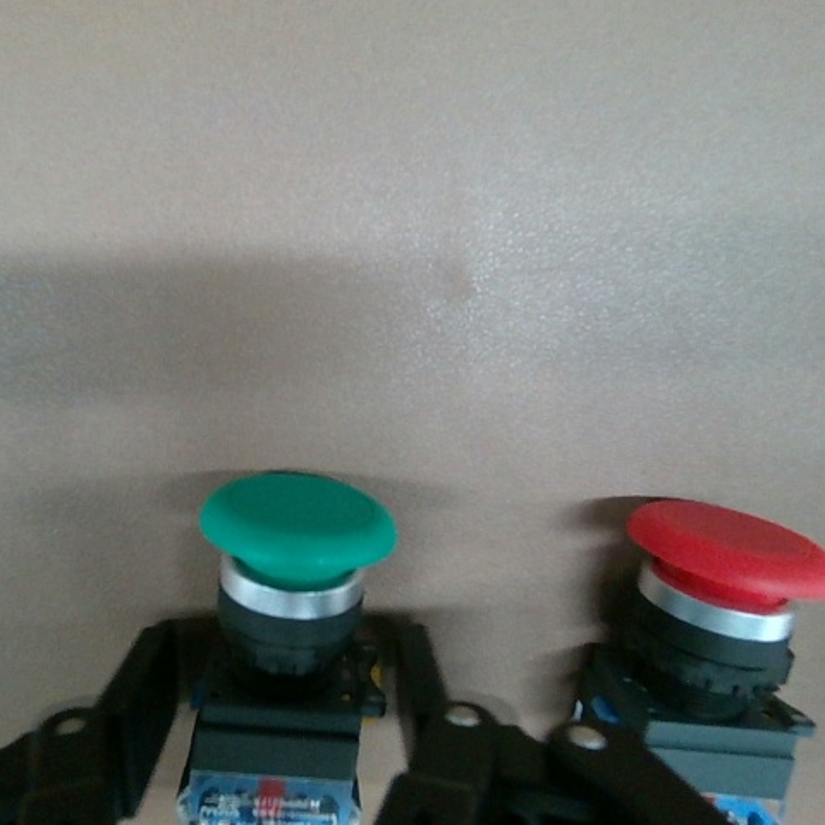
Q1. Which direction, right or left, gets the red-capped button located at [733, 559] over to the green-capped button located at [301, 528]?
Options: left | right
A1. left

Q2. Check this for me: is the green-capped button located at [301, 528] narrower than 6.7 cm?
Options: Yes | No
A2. Yes

